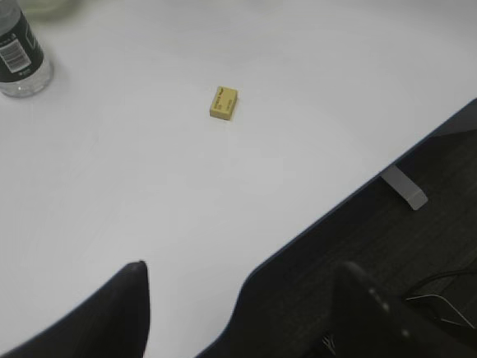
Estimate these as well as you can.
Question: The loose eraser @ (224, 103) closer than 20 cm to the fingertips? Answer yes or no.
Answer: No.

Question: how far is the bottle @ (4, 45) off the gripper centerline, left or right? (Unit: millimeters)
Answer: Left: 196 mm.

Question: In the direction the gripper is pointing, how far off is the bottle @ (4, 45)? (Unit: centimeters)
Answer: 26.4 cm.

